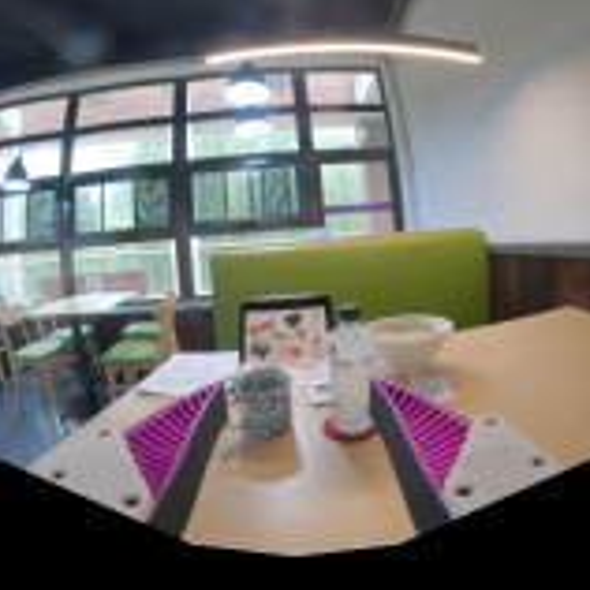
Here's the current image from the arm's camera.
Prompt: Locate a green bench with one point. Answer missing if you can't see it.
Response: (364, 274)

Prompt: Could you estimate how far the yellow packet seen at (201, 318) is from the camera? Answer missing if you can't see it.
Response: missing

Prompt: Locate a patterned cup and estimate the distance from the camera (m). Answer missing if you can't see it.
Response: (259, 401), 0.45 m

